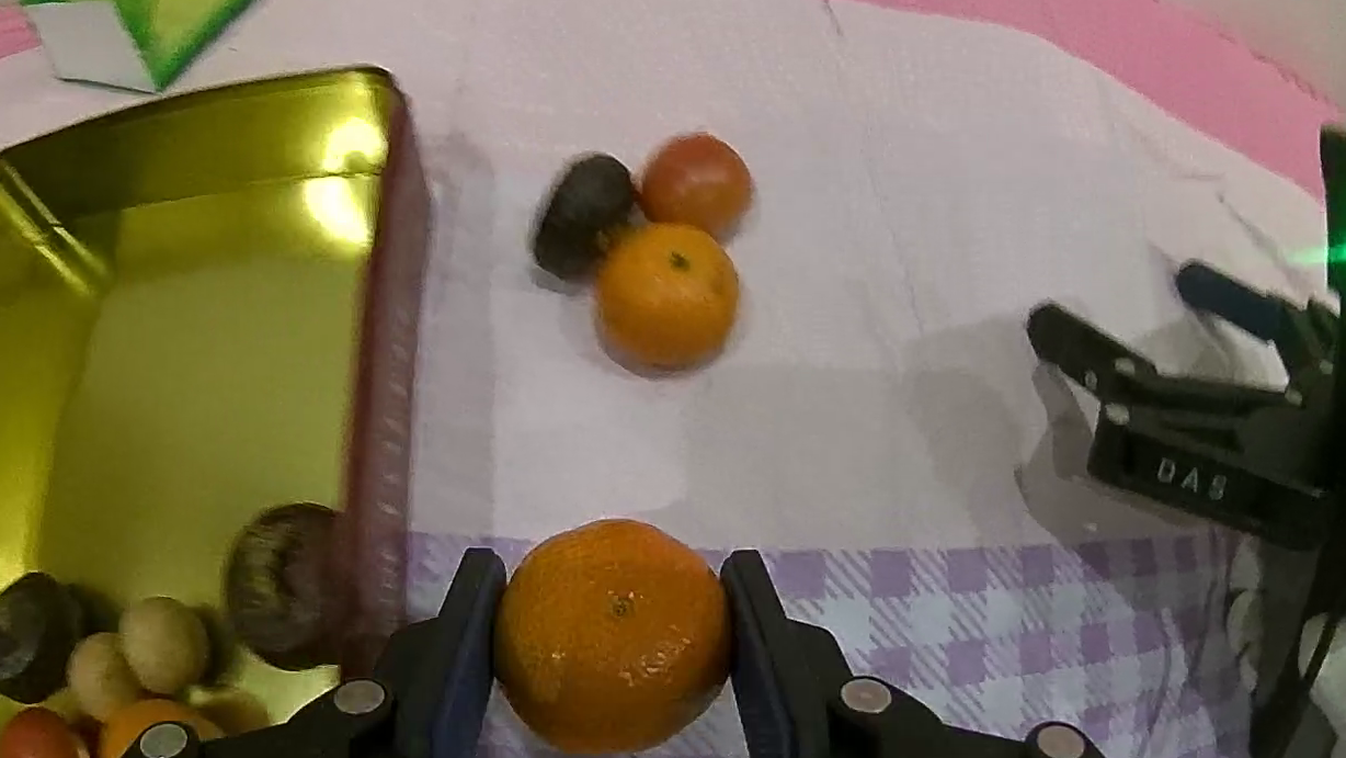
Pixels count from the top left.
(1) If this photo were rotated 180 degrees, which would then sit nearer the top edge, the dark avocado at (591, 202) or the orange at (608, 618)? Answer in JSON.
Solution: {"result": "the orange"}
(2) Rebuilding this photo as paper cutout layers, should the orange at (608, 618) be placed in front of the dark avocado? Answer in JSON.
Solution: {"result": "yes"}
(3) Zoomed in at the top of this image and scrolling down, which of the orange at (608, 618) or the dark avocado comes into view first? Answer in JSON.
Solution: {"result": "the dark avocado"}
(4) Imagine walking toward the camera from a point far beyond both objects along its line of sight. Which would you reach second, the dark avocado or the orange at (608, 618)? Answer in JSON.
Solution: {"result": "the orange"}
